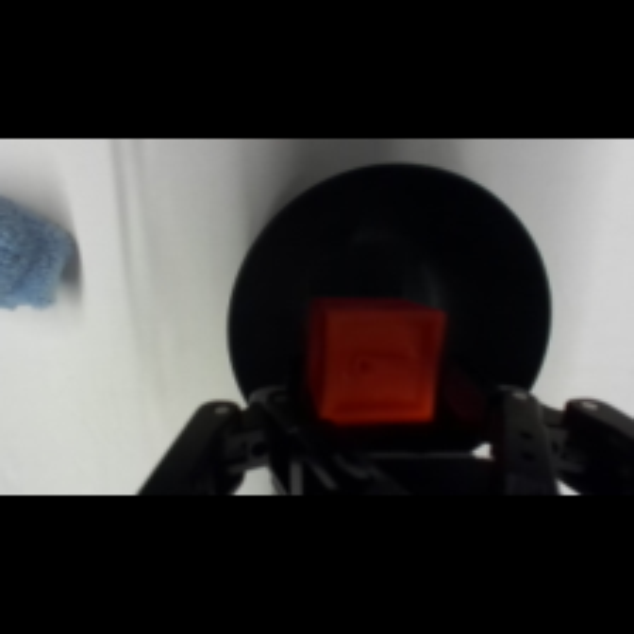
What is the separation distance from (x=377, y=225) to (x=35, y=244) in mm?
206

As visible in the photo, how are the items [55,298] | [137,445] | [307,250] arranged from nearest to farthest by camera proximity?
[307,250] < [55,298] < [137,445]

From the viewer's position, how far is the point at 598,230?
0.765ft

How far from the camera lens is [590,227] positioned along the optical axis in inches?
9.15

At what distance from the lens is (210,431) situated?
0.325ft

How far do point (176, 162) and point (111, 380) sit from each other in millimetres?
160

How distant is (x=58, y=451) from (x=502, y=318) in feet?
1.087

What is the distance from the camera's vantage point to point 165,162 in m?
0.219

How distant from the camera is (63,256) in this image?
0.711 feet

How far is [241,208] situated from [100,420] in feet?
0.620

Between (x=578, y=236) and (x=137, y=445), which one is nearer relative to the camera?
(x=578, y=236)

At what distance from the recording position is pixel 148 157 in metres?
0.218

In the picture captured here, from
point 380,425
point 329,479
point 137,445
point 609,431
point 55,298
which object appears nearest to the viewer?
point 329,479

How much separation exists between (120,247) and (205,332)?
0.079 meters

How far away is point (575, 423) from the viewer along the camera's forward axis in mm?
107

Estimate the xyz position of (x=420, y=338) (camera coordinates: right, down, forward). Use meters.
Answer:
(0.040, 0.008, 0.132)

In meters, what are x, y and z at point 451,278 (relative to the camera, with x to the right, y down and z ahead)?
(0.087, -0.025, 0.222)

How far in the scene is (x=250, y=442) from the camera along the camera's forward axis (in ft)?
0.359

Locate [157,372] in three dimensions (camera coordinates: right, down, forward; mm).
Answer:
(-116, 40, 249)

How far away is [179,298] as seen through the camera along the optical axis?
0.780ft

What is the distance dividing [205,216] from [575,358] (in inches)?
11.15

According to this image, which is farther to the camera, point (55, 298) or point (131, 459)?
point (131, 459)
